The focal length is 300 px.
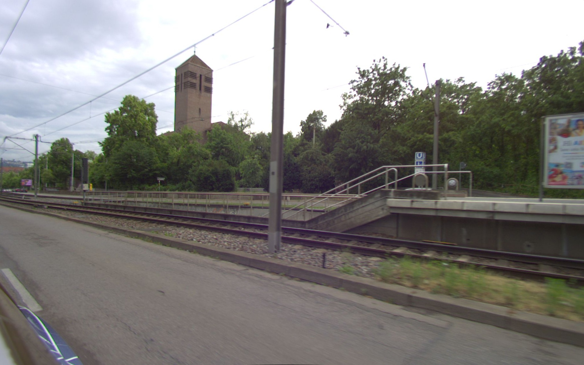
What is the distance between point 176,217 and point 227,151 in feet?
147

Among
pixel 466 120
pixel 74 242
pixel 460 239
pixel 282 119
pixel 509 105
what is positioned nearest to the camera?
pixel 282 119

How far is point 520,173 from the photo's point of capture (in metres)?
32.5

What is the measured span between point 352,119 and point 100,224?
1227 inches

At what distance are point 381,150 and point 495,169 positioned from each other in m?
14.7

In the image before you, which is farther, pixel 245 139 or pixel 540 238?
pixel 245 139

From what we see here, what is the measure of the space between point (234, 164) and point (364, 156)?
1656 inches

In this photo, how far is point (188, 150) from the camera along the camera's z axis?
53.4m

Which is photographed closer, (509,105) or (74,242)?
(74,242)

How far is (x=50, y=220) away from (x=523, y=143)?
138ft

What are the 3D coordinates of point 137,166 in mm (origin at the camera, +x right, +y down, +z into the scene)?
(-24275, -2389, 49263)

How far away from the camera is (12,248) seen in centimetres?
777

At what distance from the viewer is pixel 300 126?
190 feet

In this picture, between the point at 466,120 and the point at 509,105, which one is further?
the point at 509,105

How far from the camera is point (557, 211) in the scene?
6083mm

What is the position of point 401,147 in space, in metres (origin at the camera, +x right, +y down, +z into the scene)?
(11.69, -3.42, 31.28)

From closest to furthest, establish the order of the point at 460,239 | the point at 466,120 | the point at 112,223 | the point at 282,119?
the point at 282,119 → the point at 460,239 → the point at 112,223 → the point at 466,120

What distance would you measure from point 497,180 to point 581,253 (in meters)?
31.9

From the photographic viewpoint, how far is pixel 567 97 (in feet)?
94.5

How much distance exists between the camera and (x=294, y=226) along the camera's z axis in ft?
35.1

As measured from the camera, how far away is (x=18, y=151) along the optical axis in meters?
36.6

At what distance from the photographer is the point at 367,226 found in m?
9.32

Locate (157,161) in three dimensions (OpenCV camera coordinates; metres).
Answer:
(-22.05, -3.27, 51.54)
